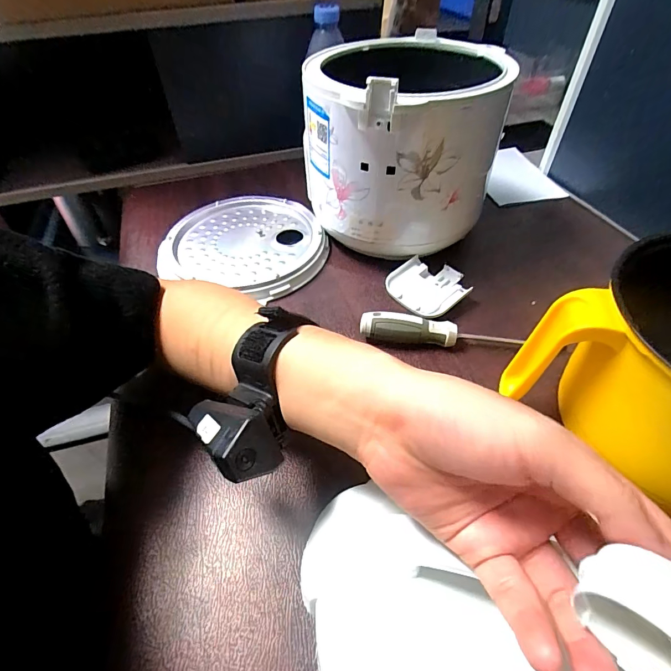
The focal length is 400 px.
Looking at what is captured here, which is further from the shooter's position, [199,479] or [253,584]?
[199,479]

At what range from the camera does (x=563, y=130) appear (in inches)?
22.36

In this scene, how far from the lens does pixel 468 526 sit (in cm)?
17.4

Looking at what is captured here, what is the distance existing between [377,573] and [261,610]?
0.086 meters

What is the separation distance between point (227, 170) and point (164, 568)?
1.883ft

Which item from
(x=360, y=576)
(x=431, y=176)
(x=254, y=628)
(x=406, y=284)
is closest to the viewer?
(x=360, y=576)

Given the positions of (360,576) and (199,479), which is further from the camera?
(199,479)

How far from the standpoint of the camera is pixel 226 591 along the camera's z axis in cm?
25.1

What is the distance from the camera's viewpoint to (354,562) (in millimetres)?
217

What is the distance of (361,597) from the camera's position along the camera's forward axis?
0.679ft

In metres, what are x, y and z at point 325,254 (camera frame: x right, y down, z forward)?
(-0.012, -0.094, 0.470)

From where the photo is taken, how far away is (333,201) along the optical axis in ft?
1.402

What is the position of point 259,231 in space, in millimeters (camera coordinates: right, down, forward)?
(-94, -129, 498)

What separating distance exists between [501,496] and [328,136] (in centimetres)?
34.0

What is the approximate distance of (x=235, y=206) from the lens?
21.00 inches

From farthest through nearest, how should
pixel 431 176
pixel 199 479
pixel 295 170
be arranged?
pixel 295 170 > pixel 431 176 > pixel 199 479

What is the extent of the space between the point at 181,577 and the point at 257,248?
1.113ft

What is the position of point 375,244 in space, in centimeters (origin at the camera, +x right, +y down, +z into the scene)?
(4.4, -9.9, 43.7)

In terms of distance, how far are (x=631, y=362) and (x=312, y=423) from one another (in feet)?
0.636

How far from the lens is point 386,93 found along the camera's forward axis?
0.316 m

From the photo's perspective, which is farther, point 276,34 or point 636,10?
point 276,34

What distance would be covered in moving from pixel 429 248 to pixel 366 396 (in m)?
0.303

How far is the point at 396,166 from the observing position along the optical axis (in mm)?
367
